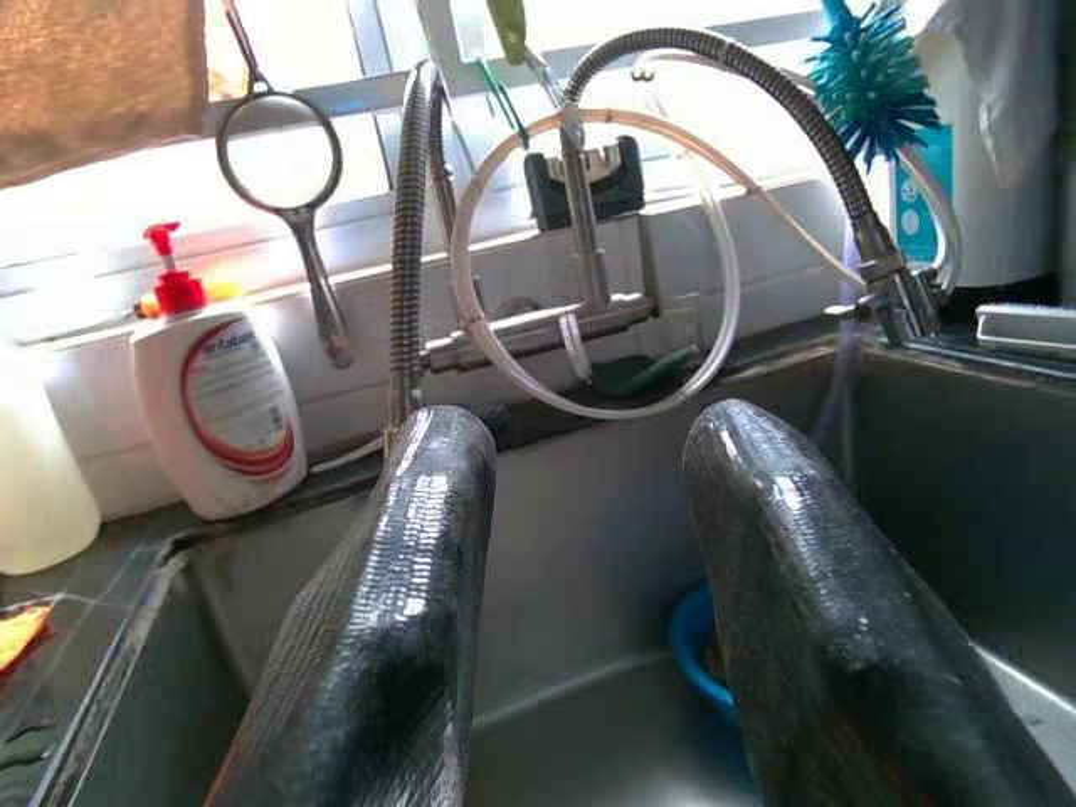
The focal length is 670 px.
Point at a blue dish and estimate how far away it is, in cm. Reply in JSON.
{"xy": [693, 617], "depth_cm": 51.6}
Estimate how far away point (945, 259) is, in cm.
47.9
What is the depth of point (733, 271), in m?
0.536
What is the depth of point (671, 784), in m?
0.435
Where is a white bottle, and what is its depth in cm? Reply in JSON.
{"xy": [214, 390], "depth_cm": 41.2}
